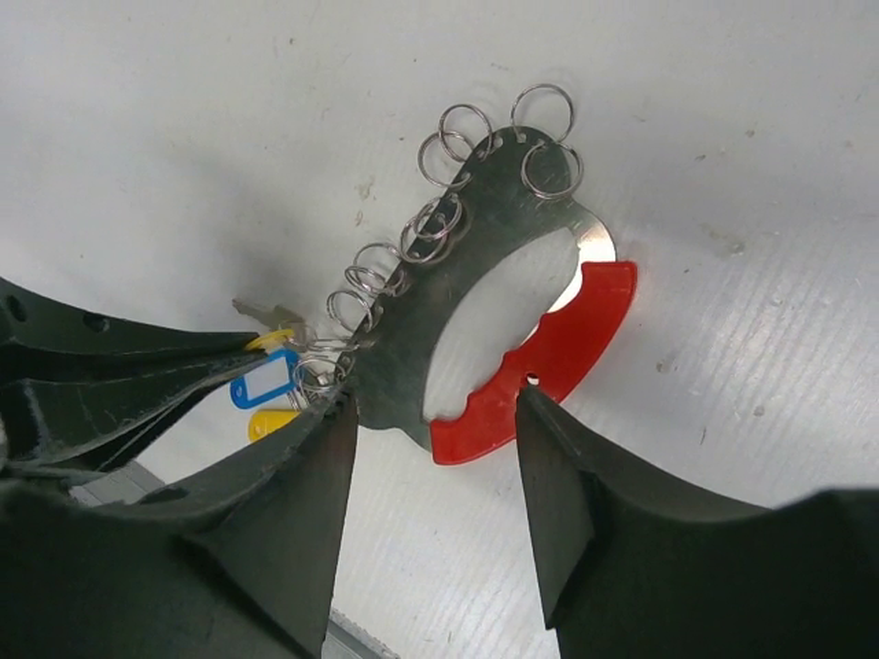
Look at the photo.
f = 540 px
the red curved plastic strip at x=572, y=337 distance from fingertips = 0.084 metres
